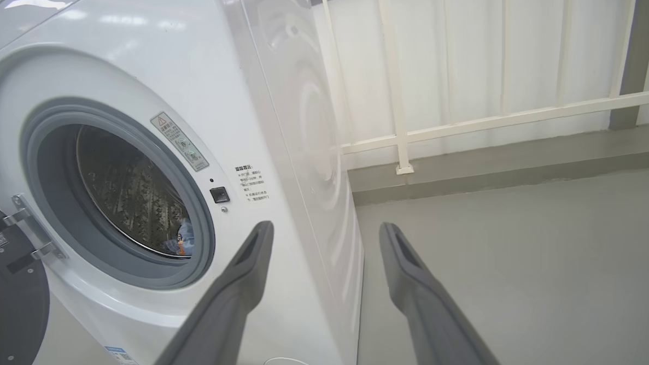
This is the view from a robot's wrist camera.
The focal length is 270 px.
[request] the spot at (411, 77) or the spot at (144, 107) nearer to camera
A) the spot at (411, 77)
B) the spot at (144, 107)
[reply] B
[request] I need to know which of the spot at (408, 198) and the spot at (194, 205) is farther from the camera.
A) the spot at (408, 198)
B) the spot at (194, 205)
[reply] A
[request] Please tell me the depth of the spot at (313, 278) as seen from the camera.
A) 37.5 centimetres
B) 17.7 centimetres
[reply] A
